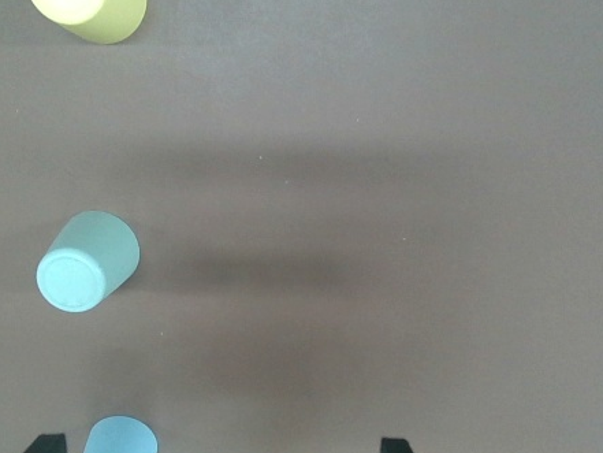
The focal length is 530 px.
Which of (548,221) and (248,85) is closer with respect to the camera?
(248,85)

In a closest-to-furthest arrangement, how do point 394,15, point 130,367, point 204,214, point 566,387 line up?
point 394,15 → point 204,214 → point 130,367 → point 566,387

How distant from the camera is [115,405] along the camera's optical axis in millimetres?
539

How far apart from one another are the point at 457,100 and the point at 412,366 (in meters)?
0.262

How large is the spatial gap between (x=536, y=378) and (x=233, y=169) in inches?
14.90

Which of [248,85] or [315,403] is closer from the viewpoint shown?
[248,85]

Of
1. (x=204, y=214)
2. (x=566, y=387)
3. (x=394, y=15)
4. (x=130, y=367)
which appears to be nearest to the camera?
(x=394, y=15)

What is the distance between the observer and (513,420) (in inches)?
22.43

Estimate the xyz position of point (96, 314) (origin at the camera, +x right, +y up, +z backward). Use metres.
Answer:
(-0.204, -0.087, -0.508)

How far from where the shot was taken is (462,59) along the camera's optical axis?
1.516 feet

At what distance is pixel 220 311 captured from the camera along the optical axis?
0.515 m

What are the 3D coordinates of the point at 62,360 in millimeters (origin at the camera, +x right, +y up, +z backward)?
(-246, -138, -520)

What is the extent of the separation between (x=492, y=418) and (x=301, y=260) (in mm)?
275

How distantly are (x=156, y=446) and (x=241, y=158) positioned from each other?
32.7 cm

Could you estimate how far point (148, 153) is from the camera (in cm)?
46.8

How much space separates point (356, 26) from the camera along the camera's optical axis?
449 millimetres

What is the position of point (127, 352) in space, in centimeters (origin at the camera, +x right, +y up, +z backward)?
(-17.7, -12.8, -52.2)

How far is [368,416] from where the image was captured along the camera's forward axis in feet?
1.830

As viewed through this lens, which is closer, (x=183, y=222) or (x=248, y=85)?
(x=248, y=85)

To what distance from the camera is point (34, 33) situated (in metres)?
0.434

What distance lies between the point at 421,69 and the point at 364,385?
311 millimetres

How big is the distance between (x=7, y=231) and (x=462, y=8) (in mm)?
448

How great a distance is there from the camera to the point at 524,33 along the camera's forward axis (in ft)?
1.507
